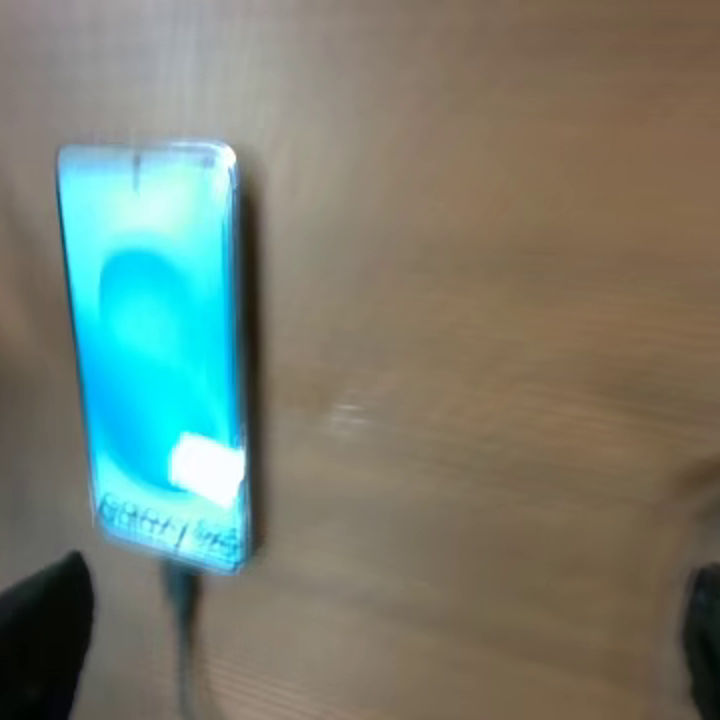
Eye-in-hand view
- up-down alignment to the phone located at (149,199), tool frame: 0.031m up
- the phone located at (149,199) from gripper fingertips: 0.165m
